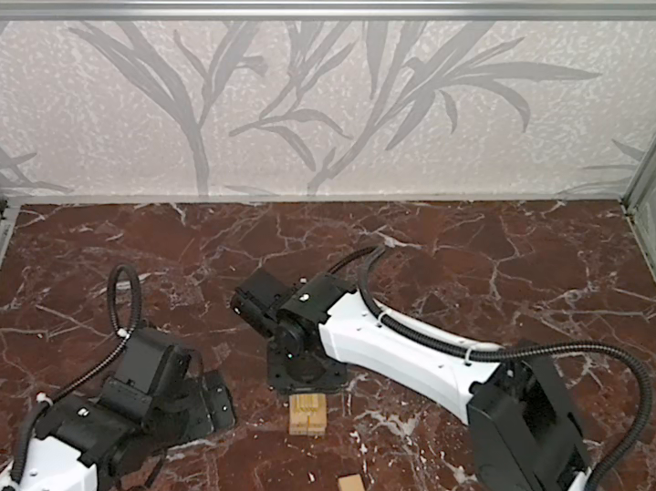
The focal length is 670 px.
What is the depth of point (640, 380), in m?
0.546
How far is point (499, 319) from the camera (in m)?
1.078
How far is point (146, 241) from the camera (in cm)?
118.9
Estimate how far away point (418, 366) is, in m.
0.611
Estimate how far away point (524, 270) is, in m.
1.154
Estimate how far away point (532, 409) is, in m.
0.599
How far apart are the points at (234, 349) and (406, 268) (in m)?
0.329
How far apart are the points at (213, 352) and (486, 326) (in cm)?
43.6
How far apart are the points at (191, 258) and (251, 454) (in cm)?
37.7
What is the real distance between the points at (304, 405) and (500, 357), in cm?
38.6
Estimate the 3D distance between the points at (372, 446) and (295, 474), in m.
0.115
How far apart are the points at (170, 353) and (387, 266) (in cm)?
58.5
